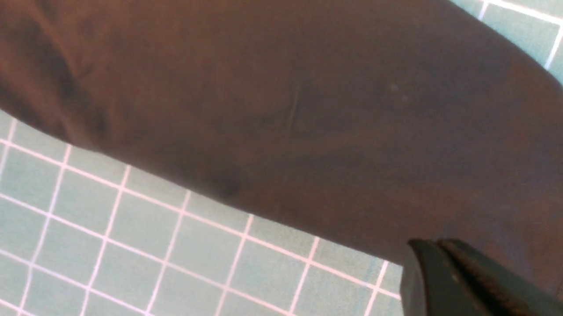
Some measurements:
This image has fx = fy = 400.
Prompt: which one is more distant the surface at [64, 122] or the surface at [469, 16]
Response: surface at [64, 122]

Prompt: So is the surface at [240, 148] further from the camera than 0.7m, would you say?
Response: no

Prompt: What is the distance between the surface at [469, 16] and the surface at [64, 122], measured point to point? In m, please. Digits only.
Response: 0.289

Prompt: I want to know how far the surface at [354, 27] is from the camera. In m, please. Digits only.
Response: 0.262

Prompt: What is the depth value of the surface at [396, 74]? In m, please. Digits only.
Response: 0.259

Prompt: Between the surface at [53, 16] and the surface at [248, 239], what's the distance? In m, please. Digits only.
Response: 0.217

